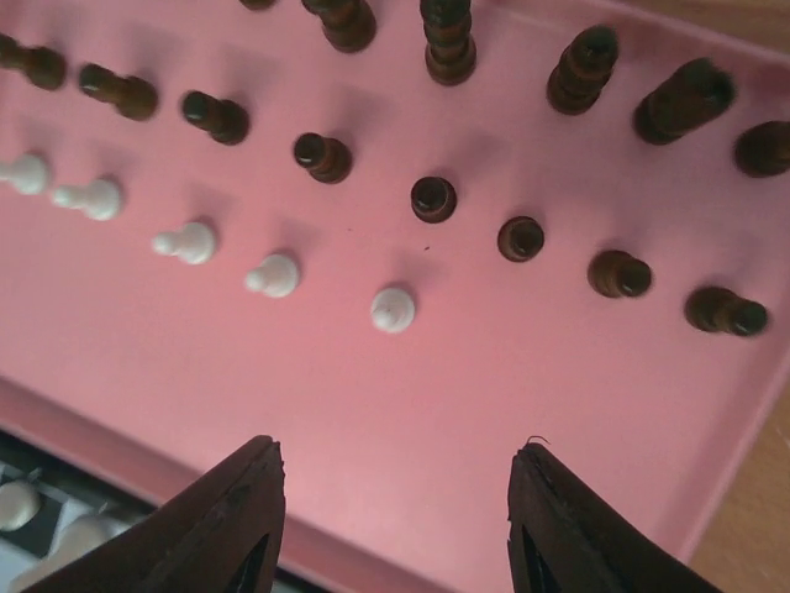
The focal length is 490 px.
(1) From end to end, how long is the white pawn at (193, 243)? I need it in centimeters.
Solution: Approx. 2.4 cm.
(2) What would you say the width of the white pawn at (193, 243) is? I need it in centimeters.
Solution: Approx. 1.3 cm.
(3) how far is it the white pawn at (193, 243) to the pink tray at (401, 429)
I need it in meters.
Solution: Approx. 0.103 m.
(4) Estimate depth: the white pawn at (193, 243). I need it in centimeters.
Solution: Approx. 17.7 cm.
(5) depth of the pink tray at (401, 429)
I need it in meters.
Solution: Approx. 0.181 m.
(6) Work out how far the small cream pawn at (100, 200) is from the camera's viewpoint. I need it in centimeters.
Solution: Approx. 18.4 cm.
